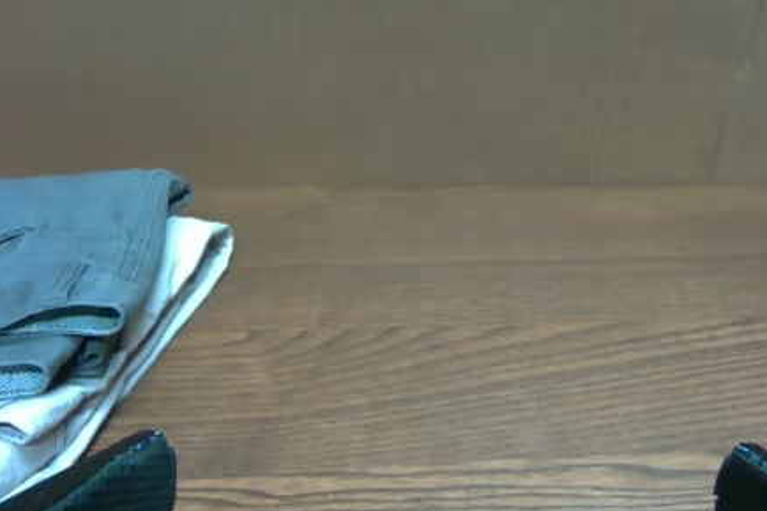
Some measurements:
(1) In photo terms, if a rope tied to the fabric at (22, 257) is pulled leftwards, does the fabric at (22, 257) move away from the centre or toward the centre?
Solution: Away from the centre.
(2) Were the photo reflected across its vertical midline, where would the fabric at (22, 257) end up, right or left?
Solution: Right.
